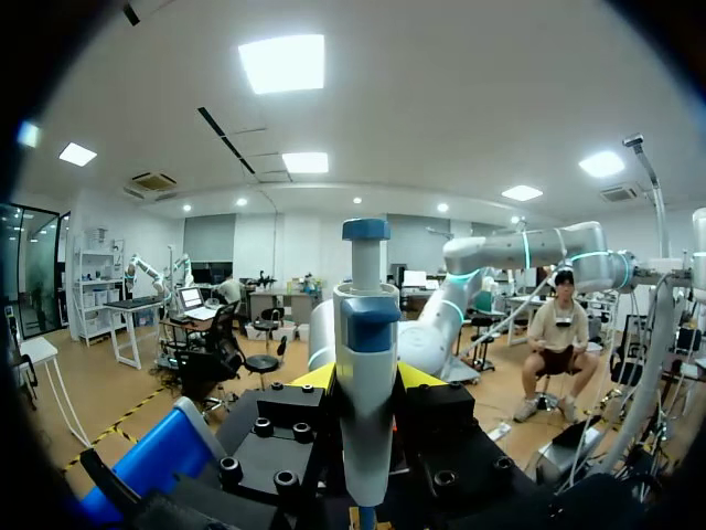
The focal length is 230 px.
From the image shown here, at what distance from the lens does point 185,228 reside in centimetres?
456.9

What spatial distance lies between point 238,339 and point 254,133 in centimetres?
306.1

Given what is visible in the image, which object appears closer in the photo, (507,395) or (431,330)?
(431,330)

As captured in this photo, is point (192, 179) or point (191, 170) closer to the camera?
point (191, 170)

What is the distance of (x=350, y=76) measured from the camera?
1.30 m

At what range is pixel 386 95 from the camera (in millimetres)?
1543

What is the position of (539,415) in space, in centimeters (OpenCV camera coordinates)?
(149.1, 118.2, 129.0)

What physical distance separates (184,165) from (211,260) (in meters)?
2.95

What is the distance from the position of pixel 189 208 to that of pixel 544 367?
6.33 metres

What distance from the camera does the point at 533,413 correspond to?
1.35m

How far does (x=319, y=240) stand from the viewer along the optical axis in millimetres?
5133

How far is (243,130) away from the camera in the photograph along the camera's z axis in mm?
1884

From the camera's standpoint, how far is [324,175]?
342.4 centimetres

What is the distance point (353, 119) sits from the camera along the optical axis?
1.95 m

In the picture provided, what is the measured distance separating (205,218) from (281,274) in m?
2.52

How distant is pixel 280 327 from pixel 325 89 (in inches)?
130.20

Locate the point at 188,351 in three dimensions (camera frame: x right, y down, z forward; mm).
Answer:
(-1180, 506, 1186)

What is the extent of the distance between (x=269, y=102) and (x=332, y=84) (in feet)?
1.93

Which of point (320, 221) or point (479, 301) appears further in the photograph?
point (320, 221)

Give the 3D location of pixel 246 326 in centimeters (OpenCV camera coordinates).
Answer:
(-192.0, 82.0, 343.7)

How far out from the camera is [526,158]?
7.179ft

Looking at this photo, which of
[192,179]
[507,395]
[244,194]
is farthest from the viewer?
[244,194]

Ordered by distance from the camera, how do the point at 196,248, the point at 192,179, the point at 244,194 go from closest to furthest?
the point at 192,179 < the point at 244,194 < the point at 196,248
